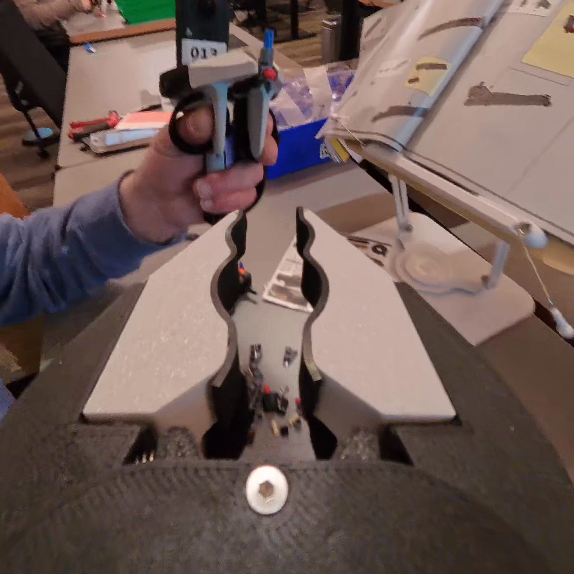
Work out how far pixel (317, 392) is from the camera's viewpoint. Around 7.6 cm.
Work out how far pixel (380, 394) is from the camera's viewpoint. Around 7.0 cm.
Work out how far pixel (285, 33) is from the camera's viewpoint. Around 399.2 cm.
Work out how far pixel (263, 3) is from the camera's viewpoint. Around 391.1 cm.
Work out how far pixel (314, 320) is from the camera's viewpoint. Around 8.7 cm.
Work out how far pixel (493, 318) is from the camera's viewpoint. Around 45.2 cm.
